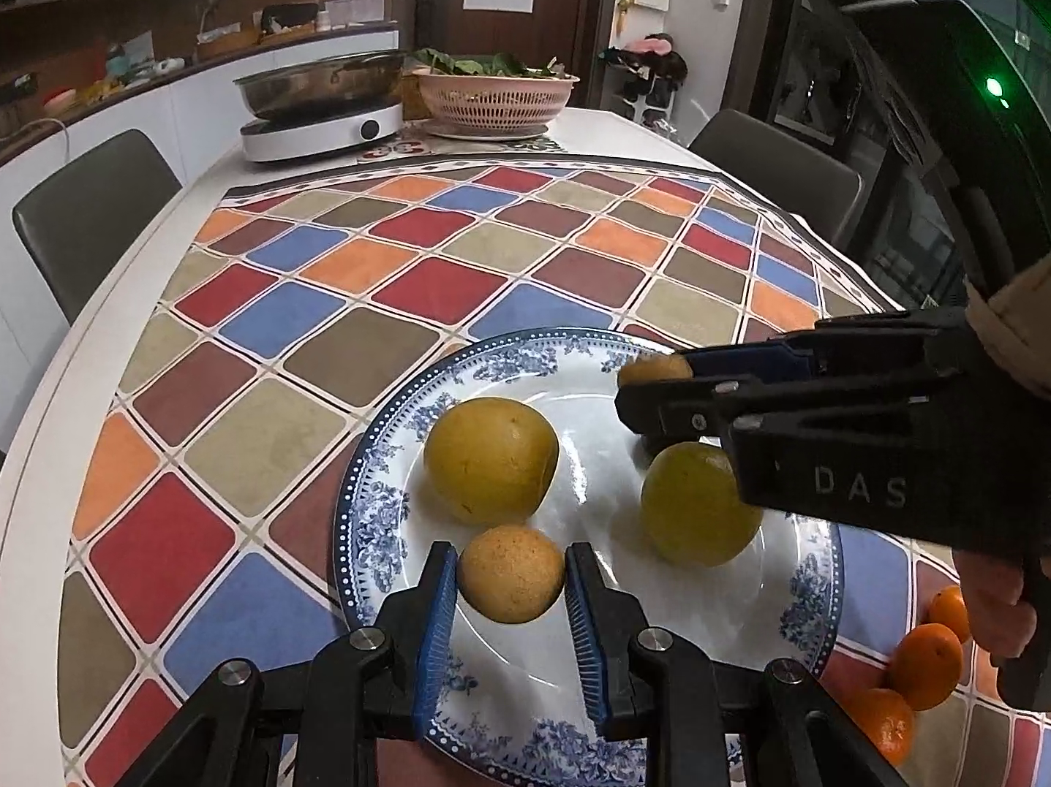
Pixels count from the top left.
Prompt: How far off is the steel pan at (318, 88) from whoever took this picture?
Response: 39.9 cm

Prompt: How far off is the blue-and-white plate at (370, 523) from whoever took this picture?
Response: 16.1 cm

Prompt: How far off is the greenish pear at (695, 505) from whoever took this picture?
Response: 14.2 cm

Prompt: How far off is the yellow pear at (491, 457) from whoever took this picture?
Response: 14.6 cm

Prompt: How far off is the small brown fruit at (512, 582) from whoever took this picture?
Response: 10.3 cm

